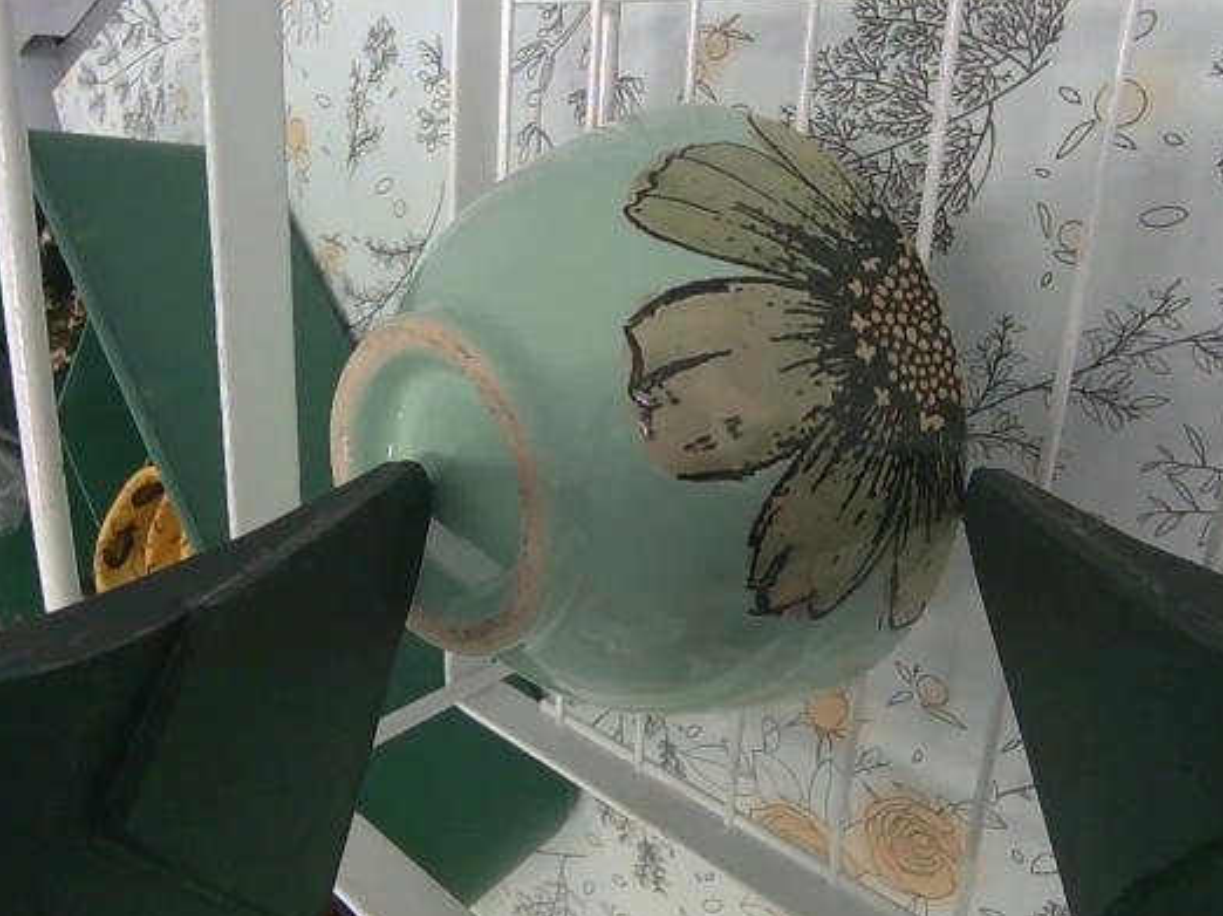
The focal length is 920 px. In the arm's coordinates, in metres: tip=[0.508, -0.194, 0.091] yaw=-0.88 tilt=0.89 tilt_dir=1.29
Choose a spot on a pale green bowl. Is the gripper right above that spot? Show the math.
Pale green bowl: at (664, 368)
Going straight down, the gripper lands at: (697, 487)
Offset right in the picture ≈ 0.011 m, after correcting for the viewing angle (in raw pixels, the point is left of the landing spot)
Offset up in the picture ≈ 0.024 m
Picture right, in the arm's axes = (cos(yaw), sin(yaw)) = (cos(-0.88), sin(-0.88)) = (0.637, -0.771)
Picture up, in the arm's axes = (-sin(yaw), cos(yaw)) = (0.771, 0.637)
Move = offset right × picture right + offset up × picture up = 0.011 × (0.637, -0.771) + 0.024 × (0.771, 0.637) = (0.026, 0.007) m
New position = tip + move = (0.508, -0.194) + (0.026, 0.007) = (0.534, -0.187) m
Length of the move = √(0.026² + 0.007²) = 0.027 m
Lined up (within 0.02 m)? 0.027 ≥ 0.02, so no
